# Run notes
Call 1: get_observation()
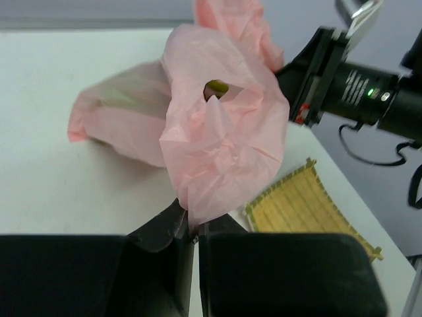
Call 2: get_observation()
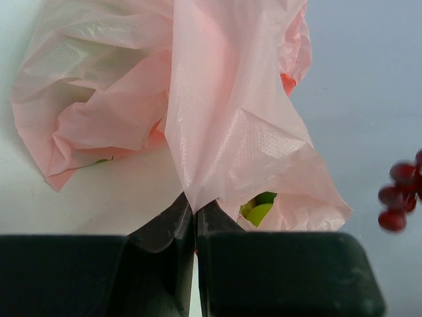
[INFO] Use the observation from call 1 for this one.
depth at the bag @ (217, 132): 5.1 inches.
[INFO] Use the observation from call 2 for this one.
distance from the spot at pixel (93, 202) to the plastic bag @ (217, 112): 5.0 inches.
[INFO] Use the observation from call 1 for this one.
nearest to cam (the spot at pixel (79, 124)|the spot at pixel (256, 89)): The spot at pixel (256, 89).
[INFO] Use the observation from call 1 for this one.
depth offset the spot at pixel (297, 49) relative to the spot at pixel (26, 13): 8.7 inches.
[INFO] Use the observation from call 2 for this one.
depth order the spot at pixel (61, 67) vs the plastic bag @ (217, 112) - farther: The spot at pixel (61, 67).
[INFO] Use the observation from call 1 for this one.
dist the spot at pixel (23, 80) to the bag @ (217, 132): 13.9 inches.
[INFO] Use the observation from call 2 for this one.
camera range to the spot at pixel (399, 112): 19.8 inches.
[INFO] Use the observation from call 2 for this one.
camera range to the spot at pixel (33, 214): 6.2 inches.
